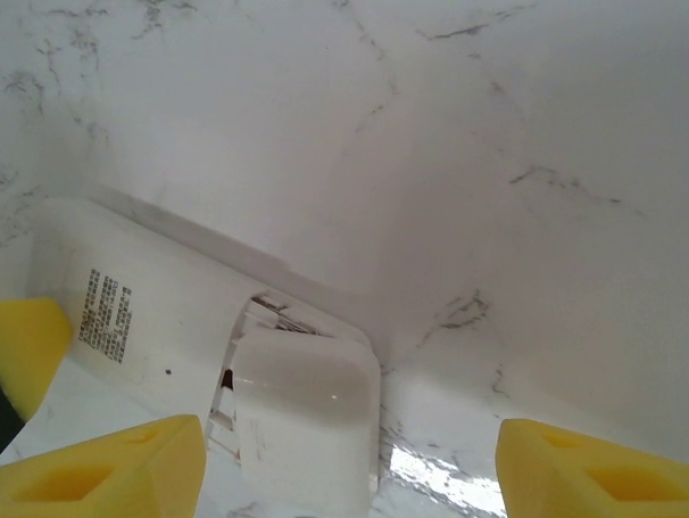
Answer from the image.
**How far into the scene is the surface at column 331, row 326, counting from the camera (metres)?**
0.126 metres

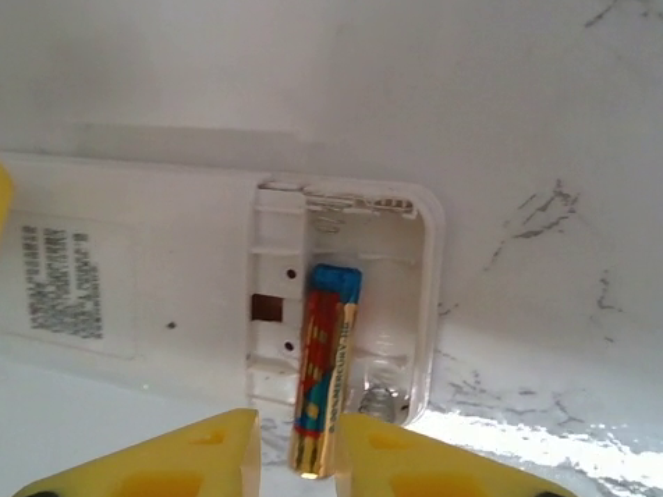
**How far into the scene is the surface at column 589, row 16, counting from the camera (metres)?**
0.099 metres

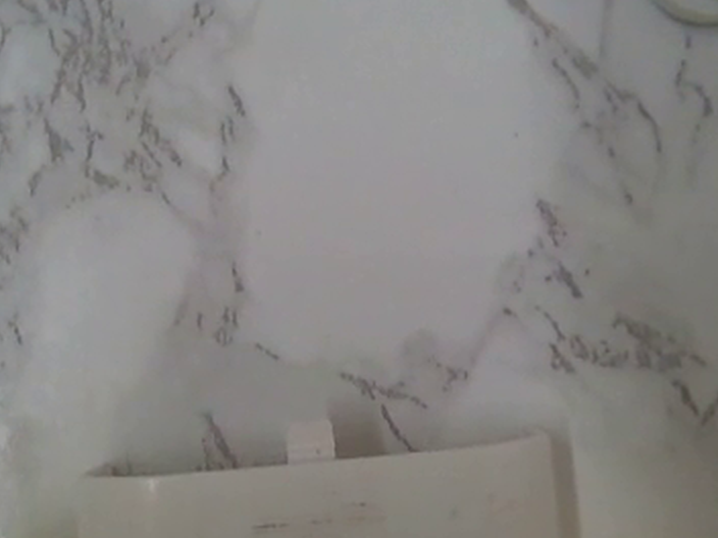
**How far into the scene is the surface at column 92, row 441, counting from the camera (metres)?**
0.094 metres

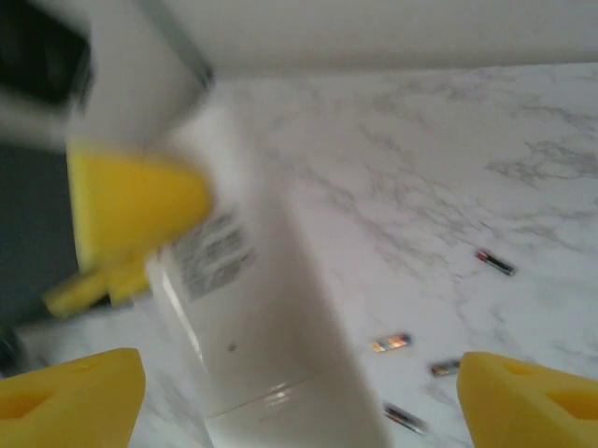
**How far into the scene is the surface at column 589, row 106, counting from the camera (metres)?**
0.436 metres

